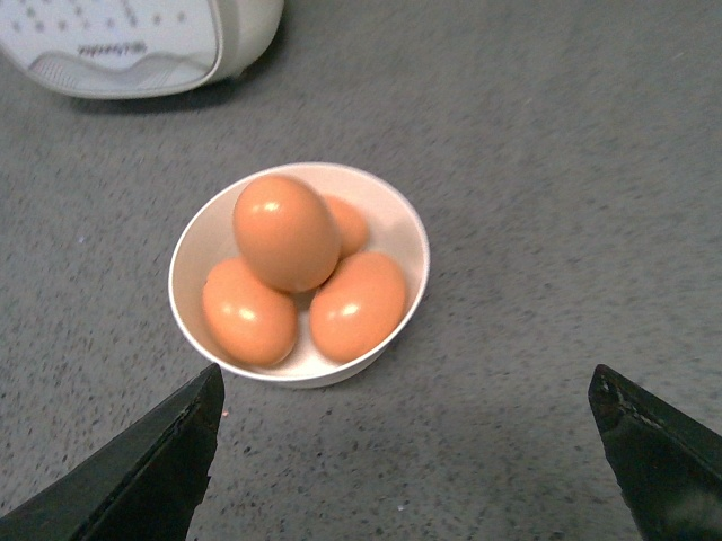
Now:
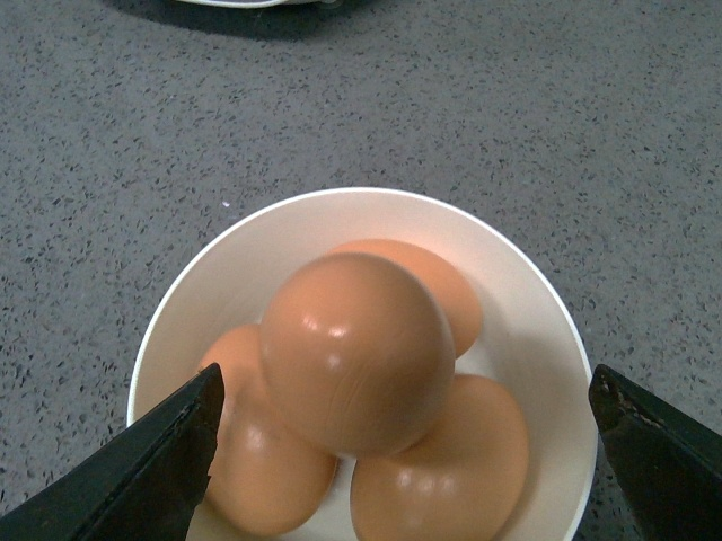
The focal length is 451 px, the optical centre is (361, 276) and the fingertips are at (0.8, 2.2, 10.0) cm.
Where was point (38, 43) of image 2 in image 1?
[37, 148]
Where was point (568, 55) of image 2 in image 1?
[405, 73]
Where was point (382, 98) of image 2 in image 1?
[287, 127]
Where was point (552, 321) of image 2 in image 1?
[404, 216]
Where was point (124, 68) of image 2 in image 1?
[104, 149]
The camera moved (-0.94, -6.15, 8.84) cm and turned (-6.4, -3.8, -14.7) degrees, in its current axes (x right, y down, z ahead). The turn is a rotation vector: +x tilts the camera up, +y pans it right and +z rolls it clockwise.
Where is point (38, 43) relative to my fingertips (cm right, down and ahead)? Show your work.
In image 1: (37, 148)
Lens distortion: small
Corrected for the turn = (37, 148) rotated by (6.4, 3.8, 14.7) degrees = (115, 23)
Parallax in x = 115 - 38 = 77 px
Pixels from centre = 115 - 361 = -246 px
Depth = (focal length · move right - pixels from centre · move ahead) / parallax = (451 · (-0.94) - (-246) · 8.84) / 77 = (-423.94 - (-2174.64)) / 77 = 1750.7 / 77 = 22.7 cm
Right of the camera ≈ -16.4 cm
Down from the camera ≈ -11.9 cm
Offset = (right, down, depth) - fingertips = (-16.4, -11.9, 22.7) - (0.8, 2.2, 10.0) = (-17.2, -14.1, 12.7) cm
Between the fingers? no
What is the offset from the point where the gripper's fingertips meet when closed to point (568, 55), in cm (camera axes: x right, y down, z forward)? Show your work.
In image 1: (405, 73)
Lens distortion: small
Corrected for the turn = (405, 73) rotated by (6.4, 3.8, 14.7) degrees = (499, 30)
Parallax in x = 499 - 568 = -69 px
Pixels from centre = 499 - 361 = 138 px
Depth = (focal length · move right - pixels from centre · move ahead) / parallax = (451 · (-0.94) - 138 · 8.84) / (-69) = (-423.94 - 1219.92) / (-69) = -1643.86 / (-69) = 23.8 cm
Right of the camera ≈ 11.0 cm
Down from the camera ≈ -11.8 cm
Offset = (right, down, depth) - fingertips = (11.0, -11.8, 23.8) - (0.8, 2.2, 10.0) = (10.2, -14.0, 13.8) cm
Between the fingers? no
